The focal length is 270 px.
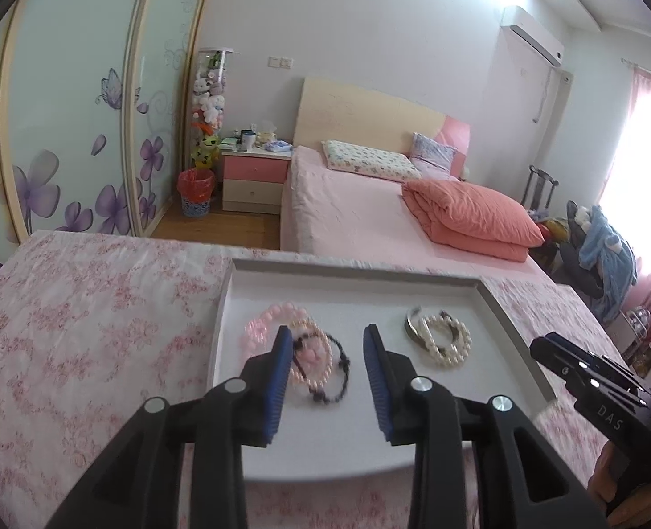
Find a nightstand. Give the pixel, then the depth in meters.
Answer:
[253, 177], 1.752 meters

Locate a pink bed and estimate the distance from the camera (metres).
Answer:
(360, 212), 1.238 metres

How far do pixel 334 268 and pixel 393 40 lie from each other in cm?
219.1

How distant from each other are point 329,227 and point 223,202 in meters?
1.11

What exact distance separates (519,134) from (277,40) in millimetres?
2458

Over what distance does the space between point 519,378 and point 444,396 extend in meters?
0.28

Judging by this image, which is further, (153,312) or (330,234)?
(330,234)

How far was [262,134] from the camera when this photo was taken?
1.79m

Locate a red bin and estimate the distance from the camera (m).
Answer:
(195,190), 1.615 m

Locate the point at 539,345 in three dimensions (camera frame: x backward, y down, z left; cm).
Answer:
(-15.1, 6.0, -15.9)

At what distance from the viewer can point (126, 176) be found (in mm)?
1094

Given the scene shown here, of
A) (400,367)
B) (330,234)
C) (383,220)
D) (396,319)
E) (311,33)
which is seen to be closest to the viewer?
(400,367)

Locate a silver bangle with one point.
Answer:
[441, 338]

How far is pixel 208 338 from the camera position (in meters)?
0.23

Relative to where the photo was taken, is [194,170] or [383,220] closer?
[383,220]

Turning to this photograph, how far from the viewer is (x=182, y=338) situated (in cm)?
21.7

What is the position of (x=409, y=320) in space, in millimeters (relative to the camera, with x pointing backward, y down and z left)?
(-284, 60, -91)

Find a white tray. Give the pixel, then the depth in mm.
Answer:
[513,333], 270 mm

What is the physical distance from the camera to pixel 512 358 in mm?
261

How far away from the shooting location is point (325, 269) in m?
0.30

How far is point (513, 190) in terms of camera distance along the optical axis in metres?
2.49

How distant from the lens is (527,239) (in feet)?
3.72
